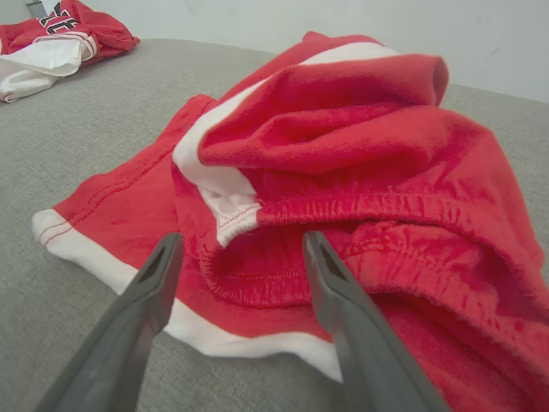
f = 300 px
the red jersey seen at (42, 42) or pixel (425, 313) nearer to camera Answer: pixel (425, 313)
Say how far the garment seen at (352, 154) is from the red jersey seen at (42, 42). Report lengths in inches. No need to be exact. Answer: ~17 inches
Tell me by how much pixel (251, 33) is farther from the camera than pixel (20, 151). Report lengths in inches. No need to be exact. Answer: ~15 inches
